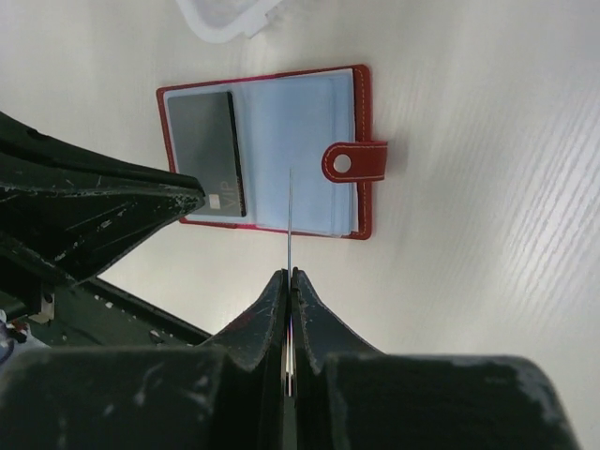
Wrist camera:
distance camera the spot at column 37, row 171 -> Roughly 153 mm
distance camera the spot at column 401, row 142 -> Roughly 208 mm
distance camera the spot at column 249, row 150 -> Roughly 245 mm
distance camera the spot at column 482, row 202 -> Roughly 200 mm
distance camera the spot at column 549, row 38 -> Roughly 167 mm
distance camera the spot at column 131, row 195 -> Roughly 181 mm
